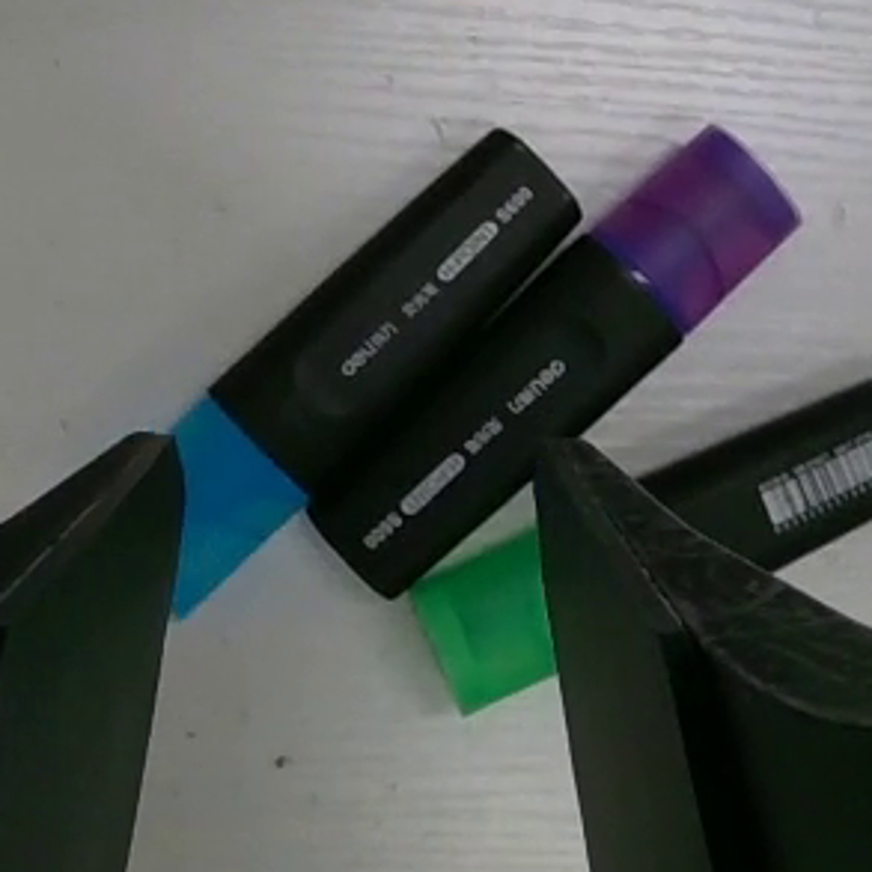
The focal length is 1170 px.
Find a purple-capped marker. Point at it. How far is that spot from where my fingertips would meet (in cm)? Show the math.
Where the fingertips would meet: pixel (355, 459), depth ≈ 14.9 cm
Purple-capped marker: pixel (620, 299), depth ≈ 21.0 cm
Ahead = object depth - fingertip depth = 21.0 - 14.9 = 6.1 cm
Right of the fingertips ≈ 4.5 cm
Down from the fingertips ≈ -2.2 cm
Total distance = √(ahead² + right² + down²) = √(6.1² + 4.5² + (-2.2)²) = 7.9 cm
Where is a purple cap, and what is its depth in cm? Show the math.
Position in the image: (700, 224)
Edges: (643, 279), (763, 168)
Size in the image = √((763 - 643)² + (279 - 168)²) = 163 px
Actual size ≈ 3.1 cm
Distance = focal length · actual size / size in the image = 1170 · 3.1 / 163 = 22.3 cm
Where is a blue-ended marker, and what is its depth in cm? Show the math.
Position in the image: (305, 403)
Edges: (289, 313), (385, 415)
Size in the image = √((385 - 289)² + (415 - 313)²) = 140 px
Actual size ≈ 2.5 cm
Distance = focal length · actual size / size in the image = 1170 · 2.5 / 140 = 20.9 cm
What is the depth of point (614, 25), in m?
0.226
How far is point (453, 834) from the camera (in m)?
0.222
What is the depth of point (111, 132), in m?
0.216
